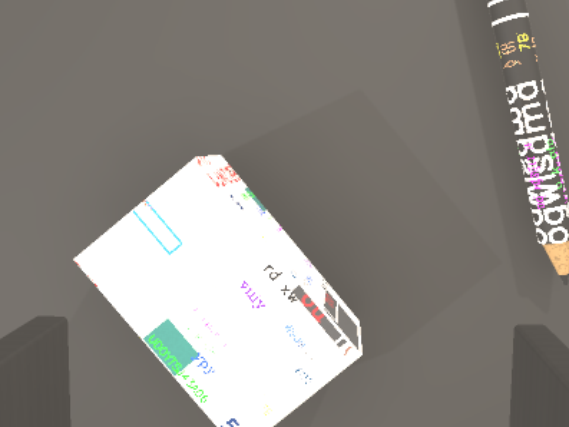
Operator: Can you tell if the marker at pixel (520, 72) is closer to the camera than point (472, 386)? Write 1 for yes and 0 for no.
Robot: 1
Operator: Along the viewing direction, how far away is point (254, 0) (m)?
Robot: 0.191 m
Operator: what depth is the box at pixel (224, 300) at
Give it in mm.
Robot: 170 mm
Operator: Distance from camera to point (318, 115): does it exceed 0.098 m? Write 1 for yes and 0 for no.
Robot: 1
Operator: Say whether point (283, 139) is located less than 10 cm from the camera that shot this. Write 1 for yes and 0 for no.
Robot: 0
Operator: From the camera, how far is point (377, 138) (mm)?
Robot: 192 mm
